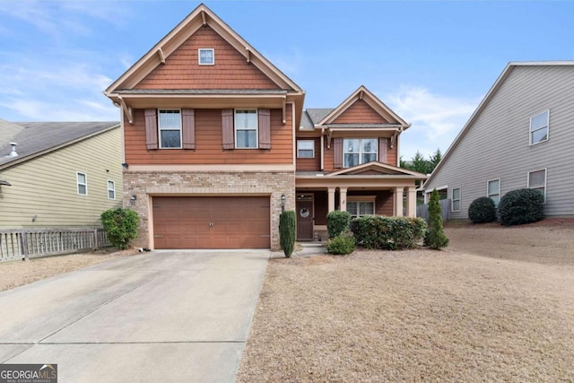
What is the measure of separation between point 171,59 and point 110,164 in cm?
839

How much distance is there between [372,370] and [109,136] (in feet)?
56.2

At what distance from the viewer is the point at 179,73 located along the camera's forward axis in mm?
9586

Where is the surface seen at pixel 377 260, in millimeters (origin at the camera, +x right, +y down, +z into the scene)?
(2656, 2035, 7352)

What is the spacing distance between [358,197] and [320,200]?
2014 mm

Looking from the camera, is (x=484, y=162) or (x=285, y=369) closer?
(x=285, y=369)

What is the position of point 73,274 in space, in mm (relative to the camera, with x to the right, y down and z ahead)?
(-5462, 2116, 6398)

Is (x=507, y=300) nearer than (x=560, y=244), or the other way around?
(x=507, y=300)

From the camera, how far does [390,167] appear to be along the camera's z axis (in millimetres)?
10969

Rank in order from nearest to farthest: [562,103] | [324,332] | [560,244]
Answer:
[324,332] < [560,244] < [562,103]

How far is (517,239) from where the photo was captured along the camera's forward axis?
9.98 metres

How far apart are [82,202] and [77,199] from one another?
13.6 inches

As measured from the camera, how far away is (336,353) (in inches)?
106

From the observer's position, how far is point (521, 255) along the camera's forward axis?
26.3ft

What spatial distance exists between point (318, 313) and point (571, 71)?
52.3 ft

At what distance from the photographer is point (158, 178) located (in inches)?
371

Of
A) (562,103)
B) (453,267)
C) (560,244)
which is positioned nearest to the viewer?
(453,267)

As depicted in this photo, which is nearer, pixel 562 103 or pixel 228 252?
pixel 228 252

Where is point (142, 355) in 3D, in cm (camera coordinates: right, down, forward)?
(-163, 185, 281)

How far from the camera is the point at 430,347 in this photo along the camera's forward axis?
9.13 feet

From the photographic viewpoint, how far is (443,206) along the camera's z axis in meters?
19.4

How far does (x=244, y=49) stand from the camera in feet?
31.4

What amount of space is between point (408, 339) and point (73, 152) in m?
15.2
